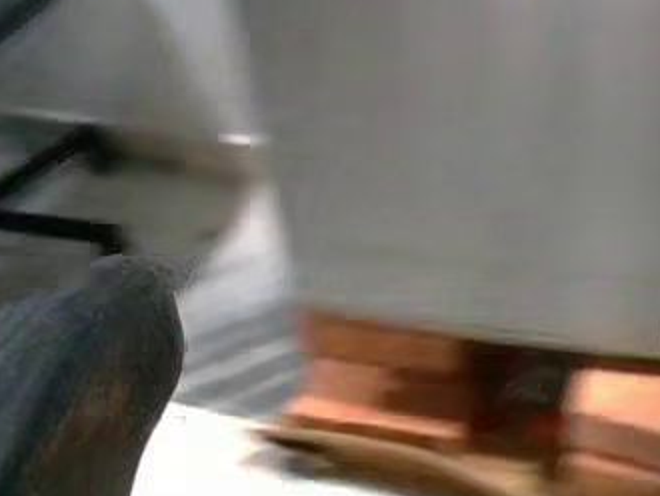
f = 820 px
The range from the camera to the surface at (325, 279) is 34.3 inches.
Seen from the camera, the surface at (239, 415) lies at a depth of 42.4 inches.
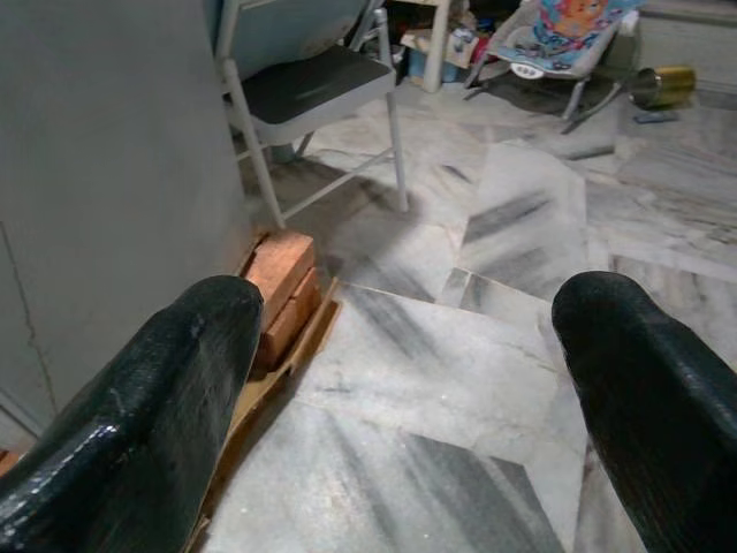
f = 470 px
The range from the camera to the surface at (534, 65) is 62.3 inches.
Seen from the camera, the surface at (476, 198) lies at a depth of 52.9 inches.
